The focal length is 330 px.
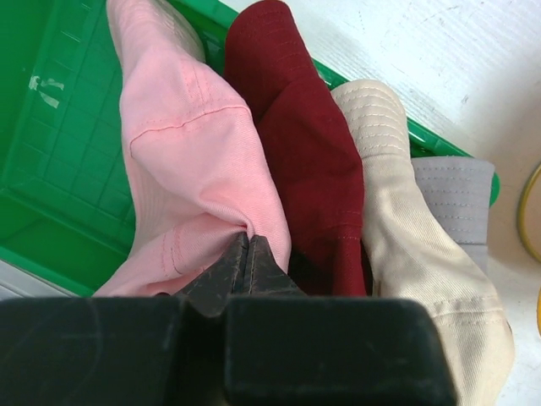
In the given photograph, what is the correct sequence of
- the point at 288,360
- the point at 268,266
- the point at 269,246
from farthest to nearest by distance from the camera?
1. the point at 269,246
2. the point at 268,266
3. the point at 288,360

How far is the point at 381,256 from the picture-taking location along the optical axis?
155 millimetres

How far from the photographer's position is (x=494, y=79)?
0.872 feet

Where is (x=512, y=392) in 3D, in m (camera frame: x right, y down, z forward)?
(0.277, 0.207, 0.367)

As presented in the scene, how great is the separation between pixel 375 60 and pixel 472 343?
0.707ft

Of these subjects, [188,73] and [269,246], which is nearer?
[269,246]

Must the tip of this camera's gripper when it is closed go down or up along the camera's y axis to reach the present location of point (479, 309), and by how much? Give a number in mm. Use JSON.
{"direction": "down", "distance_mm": 28}

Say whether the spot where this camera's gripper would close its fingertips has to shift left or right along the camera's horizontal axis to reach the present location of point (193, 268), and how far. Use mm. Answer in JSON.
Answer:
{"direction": "left", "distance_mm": 26}

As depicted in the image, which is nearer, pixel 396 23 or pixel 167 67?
pixel 167 67

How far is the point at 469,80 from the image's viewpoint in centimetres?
26.7

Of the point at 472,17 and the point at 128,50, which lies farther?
the point at 472,17

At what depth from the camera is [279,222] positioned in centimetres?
14.6

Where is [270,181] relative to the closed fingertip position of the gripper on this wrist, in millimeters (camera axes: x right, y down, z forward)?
(8, -28, 1)

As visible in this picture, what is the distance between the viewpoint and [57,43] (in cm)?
26.8

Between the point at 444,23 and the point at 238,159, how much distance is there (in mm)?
221

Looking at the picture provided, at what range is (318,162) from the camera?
158 millimetres

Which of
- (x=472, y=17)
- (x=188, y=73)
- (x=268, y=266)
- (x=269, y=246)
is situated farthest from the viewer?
(x=472, y=17)

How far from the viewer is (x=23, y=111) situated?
28.5 centimetres

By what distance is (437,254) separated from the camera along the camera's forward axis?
0.15 meters

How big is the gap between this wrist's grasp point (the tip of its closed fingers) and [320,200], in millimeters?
36

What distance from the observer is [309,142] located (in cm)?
16.2

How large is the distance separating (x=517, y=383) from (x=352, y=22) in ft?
1.36

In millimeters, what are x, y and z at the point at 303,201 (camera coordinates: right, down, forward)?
(18, -2, 156)

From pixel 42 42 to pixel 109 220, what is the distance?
0.16 m

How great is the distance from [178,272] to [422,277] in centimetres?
10.8

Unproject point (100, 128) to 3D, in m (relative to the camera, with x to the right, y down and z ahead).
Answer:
(-0.144, -0.069, 0.290)

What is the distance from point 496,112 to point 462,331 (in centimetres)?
21.5
